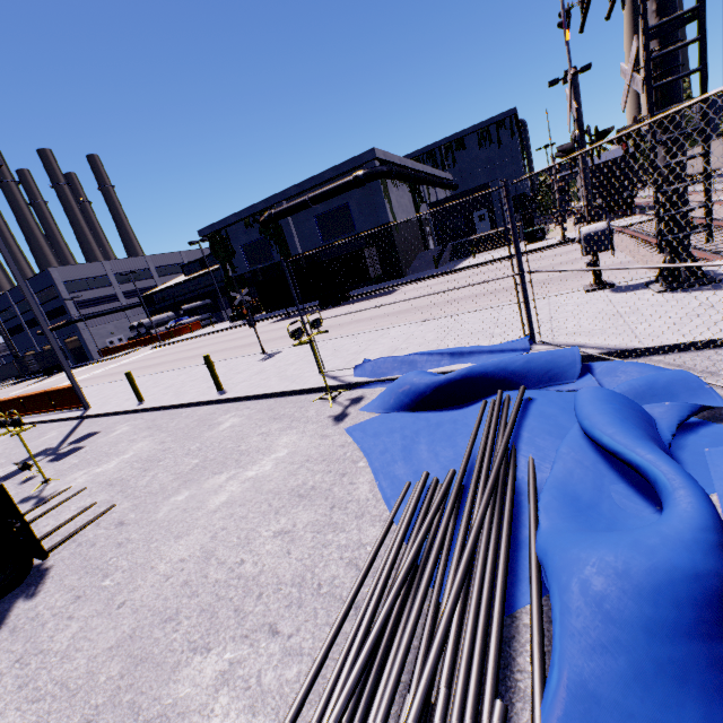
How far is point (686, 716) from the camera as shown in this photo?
1666 mm

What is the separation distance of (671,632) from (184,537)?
486 centimetres

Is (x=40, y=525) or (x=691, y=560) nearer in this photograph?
(x=691, y=560)

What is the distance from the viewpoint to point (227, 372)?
13.9m

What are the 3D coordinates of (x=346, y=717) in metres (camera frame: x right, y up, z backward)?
(-0.09, -2.15, -2.19)

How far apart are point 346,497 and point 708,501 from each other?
3323 mm

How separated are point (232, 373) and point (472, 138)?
2167 inches

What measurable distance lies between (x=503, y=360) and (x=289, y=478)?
12.3 ft

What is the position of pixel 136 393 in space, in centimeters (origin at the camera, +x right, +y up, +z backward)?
(-824, -118, -1321)

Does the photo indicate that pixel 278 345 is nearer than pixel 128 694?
No

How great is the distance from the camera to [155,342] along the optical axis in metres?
51.8

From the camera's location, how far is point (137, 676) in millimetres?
2988

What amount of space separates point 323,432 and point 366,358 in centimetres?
370

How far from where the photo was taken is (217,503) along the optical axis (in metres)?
5.22

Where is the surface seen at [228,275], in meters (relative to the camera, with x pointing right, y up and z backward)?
(-14.96, 9.74, -40.75)

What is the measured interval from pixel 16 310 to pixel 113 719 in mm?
85097

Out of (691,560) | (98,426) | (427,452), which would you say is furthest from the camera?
(98,426)

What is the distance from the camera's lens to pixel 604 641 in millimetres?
1886

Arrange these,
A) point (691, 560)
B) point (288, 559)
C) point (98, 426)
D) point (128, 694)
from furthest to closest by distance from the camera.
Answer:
1. point (98, 426)
2. point (288, 559)
3. point (128, 694)
4. point (691, 560)

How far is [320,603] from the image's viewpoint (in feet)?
10.3

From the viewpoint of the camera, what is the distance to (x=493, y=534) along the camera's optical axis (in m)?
3.07

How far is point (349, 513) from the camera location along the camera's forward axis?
13.6 ft

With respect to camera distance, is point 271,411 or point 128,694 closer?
point 128,694
